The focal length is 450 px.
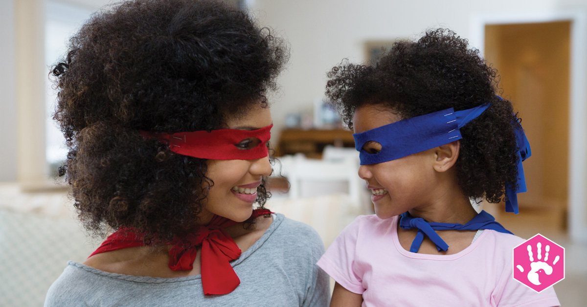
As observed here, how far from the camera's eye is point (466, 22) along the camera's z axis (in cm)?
689

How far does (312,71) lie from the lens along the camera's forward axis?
310 inches

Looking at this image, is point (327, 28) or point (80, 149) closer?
point (80, 149)

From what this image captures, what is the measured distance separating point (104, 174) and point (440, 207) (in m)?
0.80

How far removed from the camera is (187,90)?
101 cm

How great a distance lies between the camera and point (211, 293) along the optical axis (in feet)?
3.60

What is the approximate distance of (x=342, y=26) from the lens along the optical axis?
25.0 feet

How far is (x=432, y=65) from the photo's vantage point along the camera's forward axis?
3.59ft

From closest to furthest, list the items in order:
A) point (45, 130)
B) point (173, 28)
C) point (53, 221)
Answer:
point (173, 28)
point (53, 221)
point (45, 130)

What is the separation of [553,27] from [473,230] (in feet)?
28.2

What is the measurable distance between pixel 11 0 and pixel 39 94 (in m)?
0.89

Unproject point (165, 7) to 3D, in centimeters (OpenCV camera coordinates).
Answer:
(-30, -35, 107)

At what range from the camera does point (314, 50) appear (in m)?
7.82

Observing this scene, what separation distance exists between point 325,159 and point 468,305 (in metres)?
4.68

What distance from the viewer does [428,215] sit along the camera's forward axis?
3.78ft

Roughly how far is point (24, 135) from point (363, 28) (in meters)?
5.29

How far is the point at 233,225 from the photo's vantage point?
49.8 inches

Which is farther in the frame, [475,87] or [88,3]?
[88,3]

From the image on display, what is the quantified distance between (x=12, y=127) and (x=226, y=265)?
4008 millimetres

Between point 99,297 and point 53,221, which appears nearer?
point 99,297

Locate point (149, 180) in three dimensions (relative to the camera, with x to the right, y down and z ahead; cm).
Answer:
(-33, 6, 103)

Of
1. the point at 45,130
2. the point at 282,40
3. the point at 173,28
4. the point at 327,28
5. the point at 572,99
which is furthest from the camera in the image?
the point at 327,28

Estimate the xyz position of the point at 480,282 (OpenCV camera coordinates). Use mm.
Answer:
(417, 289, 1007)
